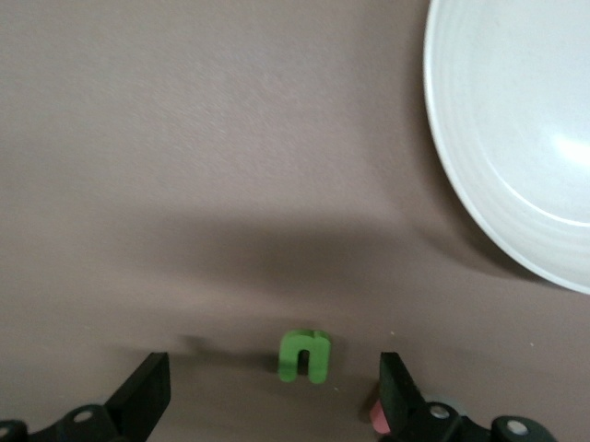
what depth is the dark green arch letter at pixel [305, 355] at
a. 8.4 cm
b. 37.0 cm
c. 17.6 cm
c. 17.6 cm
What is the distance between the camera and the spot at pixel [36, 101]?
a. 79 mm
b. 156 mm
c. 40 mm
b. 156 mm
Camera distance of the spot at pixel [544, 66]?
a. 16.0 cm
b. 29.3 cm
a. 16.0 cm
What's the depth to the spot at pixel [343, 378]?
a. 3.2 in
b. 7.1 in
b. 7.1 in
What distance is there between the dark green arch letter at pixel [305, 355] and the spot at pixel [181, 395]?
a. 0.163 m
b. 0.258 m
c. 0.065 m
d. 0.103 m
c. 0.065 m
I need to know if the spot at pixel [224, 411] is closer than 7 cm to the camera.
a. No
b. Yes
a. No
